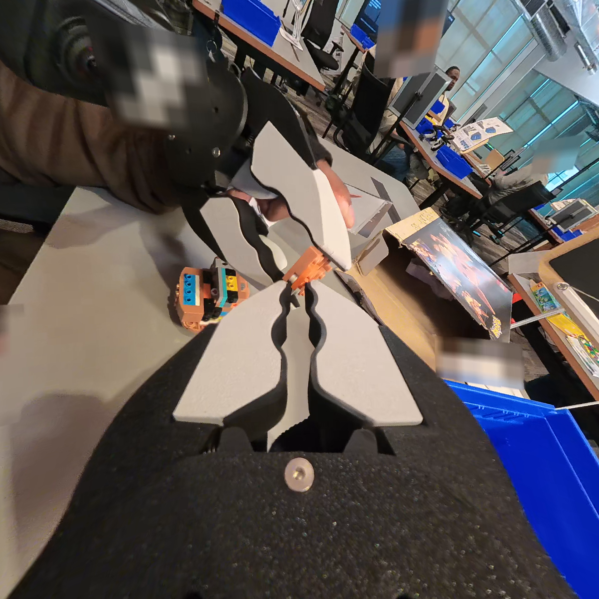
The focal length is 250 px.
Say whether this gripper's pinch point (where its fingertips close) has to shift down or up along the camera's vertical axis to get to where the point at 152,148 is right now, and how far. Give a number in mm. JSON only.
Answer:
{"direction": "up", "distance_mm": 131}

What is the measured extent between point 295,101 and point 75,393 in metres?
4.151

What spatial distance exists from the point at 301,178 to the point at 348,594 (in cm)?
14.7

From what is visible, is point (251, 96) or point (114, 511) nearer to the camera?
point (114, 511)

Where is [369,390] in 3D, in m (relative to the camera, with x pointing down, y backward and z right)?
(0.026, -0.071, 0.020)

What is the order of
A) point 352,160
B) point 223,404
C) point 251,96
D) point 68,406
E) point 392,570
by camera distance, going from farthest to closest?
point 352,160, point 68,406, point 251,96, point 223,404, point 392,570

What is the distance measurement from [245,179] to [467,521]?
0.628 feet

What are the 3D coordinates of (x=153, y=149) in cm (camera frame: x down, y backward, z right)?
(-13.9, -23.3, -13.5)

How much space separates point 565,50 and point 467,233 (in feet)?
15.053

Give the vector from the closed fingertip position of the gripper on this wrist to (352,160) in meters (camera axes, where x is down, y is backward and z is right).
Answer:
(-0.395, -0.588, 0.155)

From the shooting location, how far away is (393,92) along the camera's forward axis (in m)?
1.839

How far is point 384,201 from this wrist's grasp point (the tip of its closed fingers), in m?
0.306

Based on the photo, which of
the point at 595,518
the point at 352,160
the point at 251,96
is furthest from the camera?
the point at 352,160

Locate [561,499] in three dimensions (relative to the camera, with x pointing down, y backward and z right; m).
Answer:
(0.231, -0.289, 0.302)

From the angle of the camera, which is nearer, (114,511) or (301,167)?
(114,511)

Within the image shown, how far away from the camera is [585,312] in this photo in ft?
1.261

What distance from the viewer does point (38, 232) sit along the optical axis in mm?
337

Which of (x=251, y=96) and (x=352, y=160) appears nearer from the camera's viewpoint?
(x=251, y=96)

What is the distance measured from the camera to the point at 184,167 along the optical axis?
0.541 ft

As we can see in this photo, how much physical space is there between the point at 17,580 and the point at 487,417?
1.344 ft

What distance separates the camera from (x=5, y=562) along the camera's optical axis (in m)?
0.129

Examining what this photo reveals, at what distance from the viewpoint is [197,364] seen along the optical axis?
7.7 cm

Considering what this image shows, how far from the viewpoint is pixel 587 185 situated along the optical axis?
460.8 cm

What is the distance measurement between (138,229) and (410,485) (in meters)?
0.315

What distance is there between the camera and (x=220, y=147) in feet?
0.495

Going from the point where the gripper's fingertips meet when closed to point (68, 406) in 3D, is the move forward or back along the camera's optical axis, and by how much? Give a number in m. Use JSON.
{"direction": "forward", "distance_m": 0.026}

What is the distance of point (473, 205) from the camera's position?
10.602 feet
